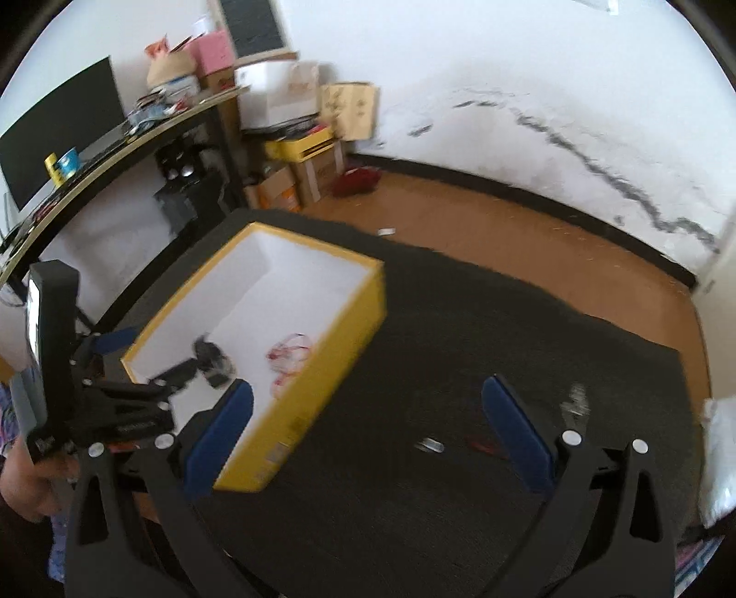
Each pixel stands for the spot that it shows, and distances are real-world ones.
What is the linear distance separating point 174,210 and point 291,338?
109.4 cm

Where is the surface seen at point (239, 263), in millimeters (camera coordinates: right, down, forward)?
(-216, -64, 427)

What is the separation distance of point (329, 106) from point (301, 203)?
1.960ft

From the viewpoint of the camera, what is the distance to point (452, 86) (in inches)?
41.55

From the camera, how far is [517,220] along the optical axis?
4.156ft

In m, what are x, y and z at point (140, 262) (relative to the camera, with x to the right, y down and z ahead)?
(-1.182, -0.202, 1.090)

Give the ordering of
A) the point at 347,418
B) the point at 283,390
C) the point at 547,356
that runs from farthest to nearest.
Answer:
the point at 547,356 → the point at 347,418 → the point at 283,390

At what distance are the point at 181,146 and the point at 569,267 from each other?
173.7cm

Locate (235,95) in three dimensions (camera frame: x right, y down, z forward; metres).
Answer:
(-0.471, -0.716, 0.703)

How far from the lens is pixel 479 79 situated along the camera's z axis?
3.156ft

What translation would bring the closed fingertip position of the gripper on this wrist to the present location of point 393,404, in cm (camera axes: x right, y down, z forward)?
(2.8, 9.1, 20.7)

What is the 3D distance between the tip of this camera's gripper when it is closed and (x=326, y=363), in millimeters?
187

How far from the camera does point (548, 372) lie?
0.339 m

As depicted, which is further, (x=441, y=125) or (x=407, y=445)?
(x=441, y=125)

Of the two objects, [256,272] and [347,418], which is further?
[256,272]

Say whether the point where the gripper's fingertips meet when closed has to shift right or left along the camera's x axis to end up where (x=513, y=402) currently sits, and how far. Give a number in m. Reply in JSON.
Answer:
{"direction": "right", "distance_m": 0.048}

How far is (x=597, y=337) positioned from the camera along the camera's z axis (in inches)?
14.20

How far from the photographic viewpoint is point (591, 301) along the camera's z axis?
3.063 feet

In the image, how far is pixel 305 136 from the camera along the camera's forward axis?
1.142 m

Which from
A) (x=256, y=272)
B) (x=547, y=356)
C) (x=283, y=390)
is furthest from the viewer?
(x=256, y=272)

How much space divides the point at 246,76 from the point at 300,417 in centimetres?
140.4

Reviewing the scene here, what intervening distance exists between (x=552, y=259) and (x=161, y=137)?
1.590 meters

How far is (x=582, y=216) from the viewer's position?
3.786 ft

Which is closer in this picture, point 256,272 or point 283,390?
point 283,390

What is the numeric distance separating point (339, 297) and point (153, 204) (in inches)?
50.07

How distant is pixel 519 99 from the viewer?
0.934 meters

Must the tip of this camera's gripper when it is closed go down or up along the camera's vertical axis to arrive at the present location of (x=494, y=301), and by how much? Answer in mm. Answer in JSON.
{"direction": "up", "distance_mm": 38}
